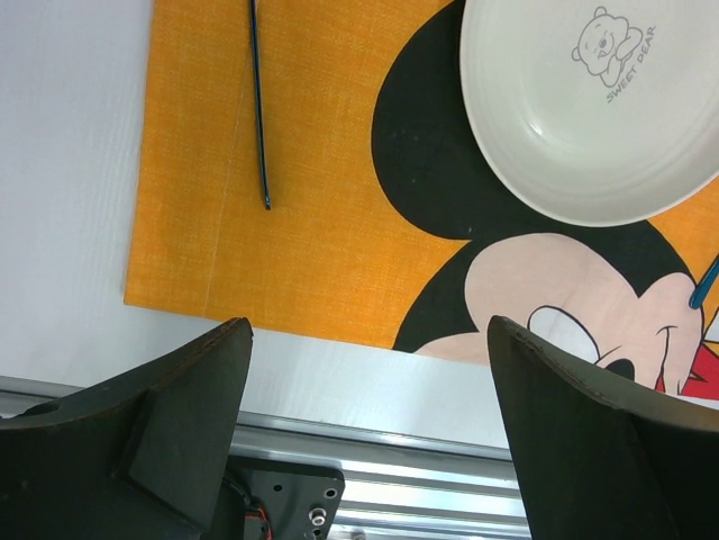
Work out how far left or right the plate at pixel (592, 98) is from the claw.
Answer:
right: 0.132 m
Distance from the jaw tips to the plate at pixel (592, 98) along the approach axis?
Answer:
0.164 m
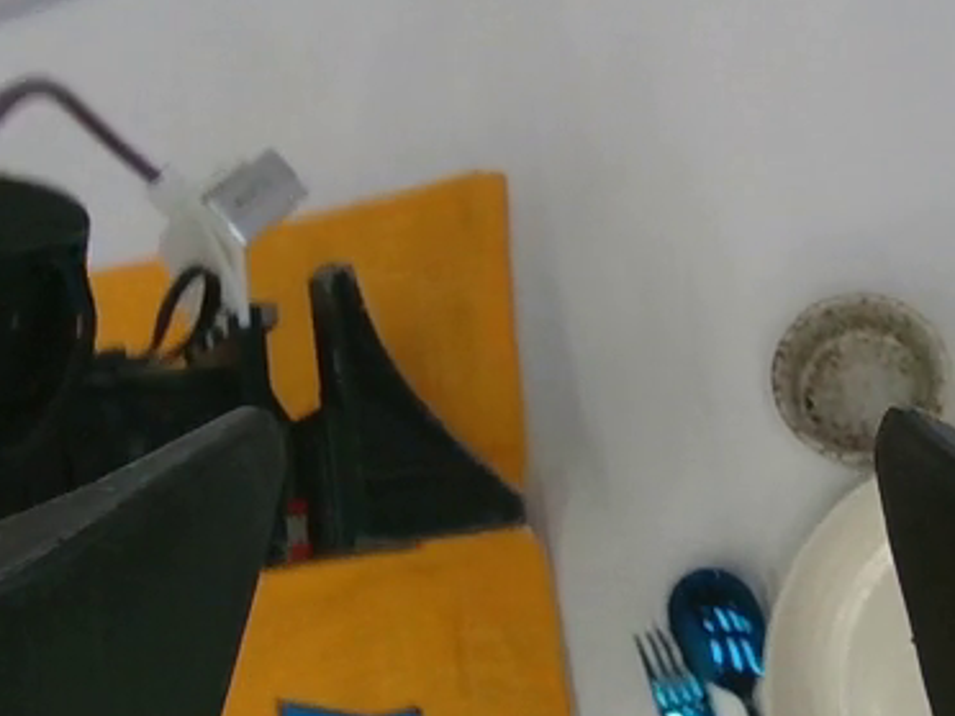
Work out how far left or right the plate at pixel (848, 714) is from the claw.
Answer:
right: 0.104 m
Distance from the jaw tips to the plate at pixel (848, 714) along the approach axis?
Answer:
0.047 m
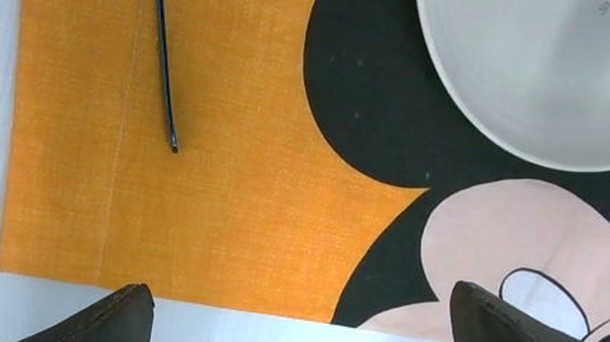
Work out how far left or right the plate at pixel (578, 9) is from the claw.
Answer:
right: 0.130 m
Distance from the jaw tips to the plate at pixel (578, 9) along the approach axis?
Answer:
0.163 m
